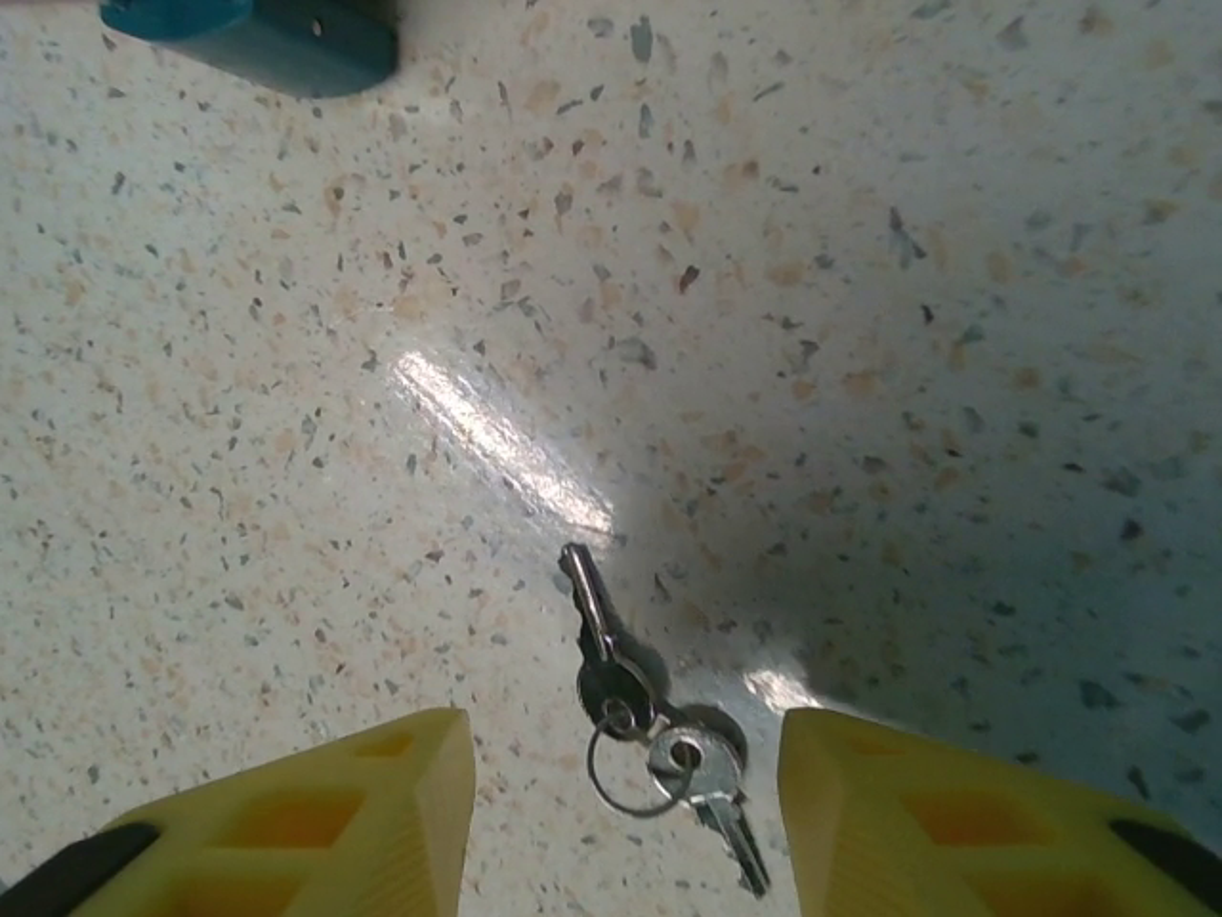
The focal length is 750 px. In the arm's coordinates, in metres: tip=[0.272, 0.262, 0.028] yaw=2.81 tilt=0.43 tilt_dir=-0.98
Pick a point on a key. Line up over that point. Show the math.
Key: at (680, 749)
Where the gripper would land: (668, 676)
Error right in the image ≈ 0.002 m
Error up in the image ≈ -0.012 m
Image right, in the arm's axes = (cos(yaw), sin(yaw)) = (cos(2.81), sin(2.81)) = (-0.946, 0.326)
Image up, in the arm's axes = (-sin(yaw), cos(yaw)) = (-0.326, -0.946)
Move = error right * image right + error up * image up = 0.002 * (-0.946, 0.326) + (-0.012) * (-0.326, -0.946) = (0.002, 0.012) m
New position = tip + move = (0.272, 0.262) + (0.002, 0.012) = (0.274, 0.274) m
Length of the move = sqrt(0.002^2 + 0.012^2) = 0.012 m
Lined up to begin with (within 0.02 m)? 0.012 < 0.02, so yes
